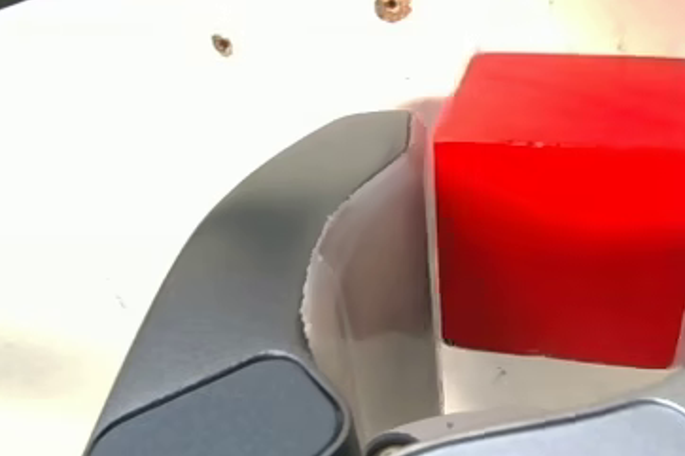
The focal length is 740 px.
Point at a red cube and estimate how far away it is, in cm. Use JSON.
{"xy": [568, 157], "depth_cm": 10.6}
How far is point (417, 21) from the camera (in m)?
0.144
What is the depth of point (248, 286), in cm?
8.3
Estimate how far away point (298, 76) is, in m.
0.155
